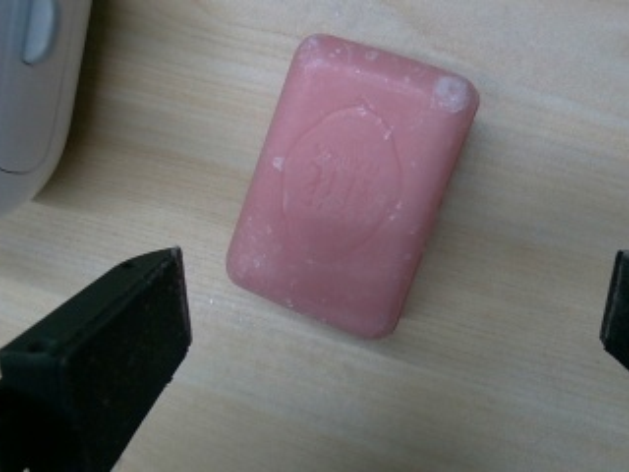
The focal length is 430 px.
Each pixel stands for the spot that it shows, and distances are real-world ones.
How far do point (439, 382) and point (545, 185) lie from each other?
0.238 feet

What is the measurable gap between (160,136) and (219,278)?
0.057 m

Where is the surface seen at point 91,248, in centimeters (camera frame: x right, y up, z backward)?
(-8.5, -0.5, -17.3)

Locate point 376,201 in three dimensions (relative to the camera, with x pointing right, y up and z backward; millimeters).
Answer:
(17, 9, -114)

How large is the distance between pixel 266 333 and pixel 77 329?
9.5 cm

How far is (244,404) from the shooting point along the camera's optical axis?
0.519ft

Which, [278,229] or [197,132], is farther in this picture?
[197,132]

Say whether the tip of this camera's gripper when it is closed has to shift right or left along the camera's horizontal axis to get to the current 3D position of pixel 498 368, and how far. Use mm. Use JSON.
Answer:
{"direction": "right", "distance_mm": 40}

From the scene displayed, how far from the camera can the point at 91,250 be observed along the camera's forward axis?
0.173m

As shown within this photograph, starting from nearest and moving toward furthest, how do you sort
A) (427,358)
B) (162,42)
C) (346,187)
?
1. (346,187)
2. (427,358)
3. (162,42)

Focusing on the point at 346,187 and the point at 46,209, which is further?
the point at 46,209

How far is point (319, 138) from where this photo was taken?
0.117 m

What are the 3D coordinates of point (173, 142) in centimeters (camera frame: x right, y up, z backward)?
(-5.1, 3.4, -16.2)

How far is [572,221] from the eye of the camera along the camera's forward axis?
0.413 feet

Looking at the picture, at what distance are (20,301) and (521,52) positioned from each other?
20.9 centimetres

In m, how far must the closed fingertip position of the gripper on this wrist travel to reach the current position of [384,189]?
0.019

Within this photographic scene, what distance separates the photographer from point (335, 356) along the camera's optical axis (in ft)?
0.487

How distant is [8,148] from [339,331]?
4.56 inches

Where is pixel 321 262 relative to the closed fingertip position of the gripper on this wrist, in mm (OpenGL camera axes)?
(-17, -1, -8)

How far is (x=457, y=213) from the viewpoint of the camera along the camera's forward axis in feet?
0.445

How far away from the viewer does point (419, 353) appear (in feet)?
0.461

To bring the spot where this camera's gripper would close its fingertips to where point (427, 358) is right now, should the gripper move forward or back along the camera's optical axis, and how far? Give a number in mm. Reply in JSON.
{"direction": "forward", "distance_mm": 29}

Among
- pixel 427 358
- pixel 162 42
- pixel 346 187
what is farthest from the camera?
pixel 162 42

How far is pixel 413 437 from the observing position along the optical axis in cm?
14.2

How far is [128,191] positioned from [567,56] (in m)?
0.158

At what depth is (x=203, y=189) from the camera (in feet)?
0.523
